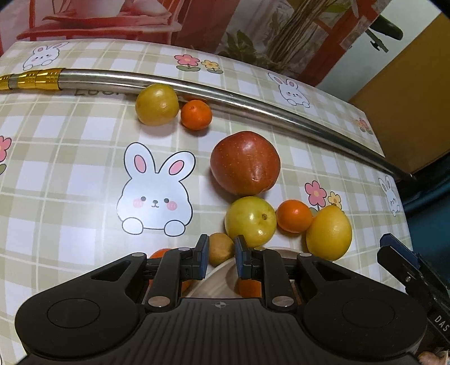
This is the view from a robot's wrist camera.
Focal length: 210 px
Moving the yellow-green fruit near (328, 235) the least distance sideways to touch a side border, which border, left or right, would it touch? Format: JSON -> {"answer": "right"}
If the yellow-green fruit near (328, 235) were pushed directly toward the centre of the photo, which way would it move in the image, left or right? Format: JSON -> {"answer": "left"}
Suppose the image is rotated 180 degrees. Which of the yellow-green fruit near (328, 235) or the orange near (196, 113) would end up nearer the bottom edge? Format: JSON -> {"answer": "the orange"}
